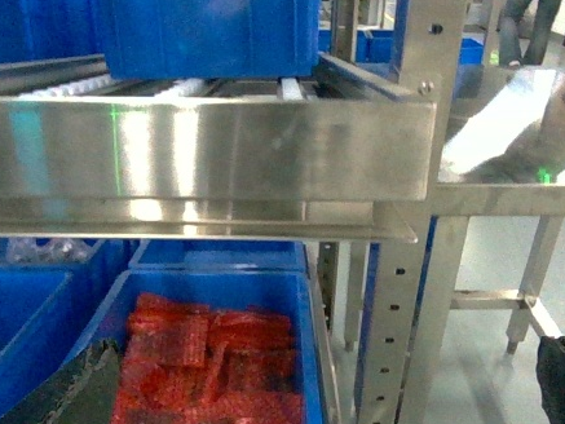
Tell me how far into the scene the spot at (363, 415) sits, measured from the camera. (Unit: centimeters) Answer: 67.2 cm
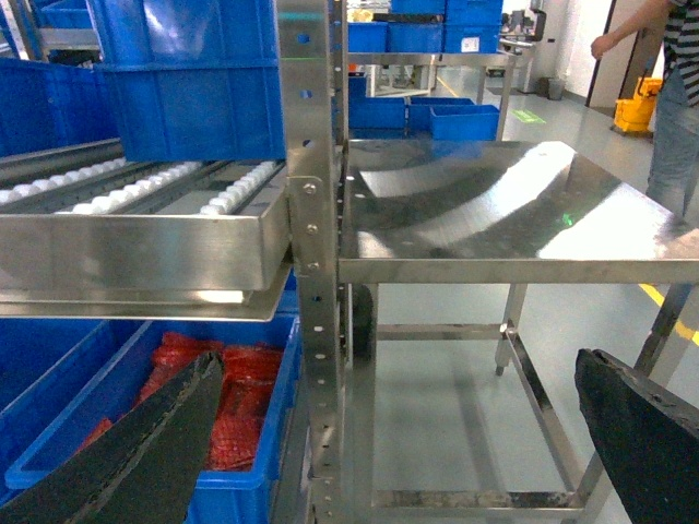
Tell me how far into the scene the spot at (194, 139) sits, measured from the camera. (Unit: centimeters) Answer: 80.7 cm
